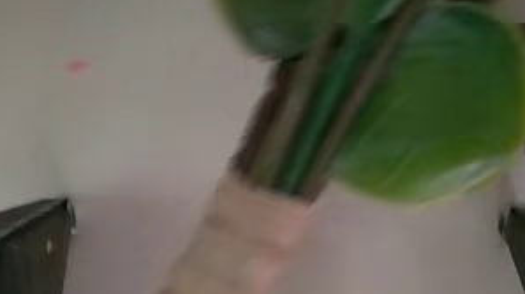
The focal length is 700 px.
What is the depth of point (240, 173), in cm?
8.9
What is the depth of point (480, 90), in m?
0.085
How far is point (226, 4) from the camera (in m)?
0.084
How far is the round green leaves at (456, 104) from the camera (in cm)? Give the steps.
Physical span: about 2.5 cm
Edge pixels: (396, 201), (506, 26)
Apparent span = sqrt((506 - 396)^2 + (201 - 26)^2) = 207 px
Distance = focal length * physical span / apparent span = 700 * 2.5 / 207 = 8.5 cm
